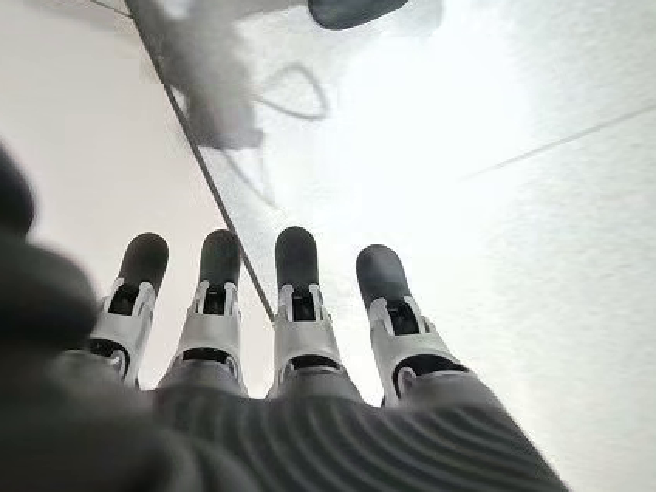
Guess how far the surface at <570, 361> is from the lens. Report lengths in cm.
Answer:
approx. 62.5 centimeters
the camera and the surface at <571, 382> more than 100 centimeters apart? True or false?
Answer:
false
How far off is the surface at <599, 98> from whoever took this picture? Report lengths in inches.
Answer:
approx. 21.6 inches
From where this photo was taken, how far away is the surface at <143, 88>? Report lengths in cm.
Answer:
approx. 41.3 centimeters
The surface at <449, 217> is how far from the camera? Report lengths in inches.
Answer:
approx. 23.1 inches
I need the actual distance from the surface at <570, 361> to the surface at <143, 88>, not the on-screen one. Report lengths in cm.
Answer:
approx. 57.9 centimeters
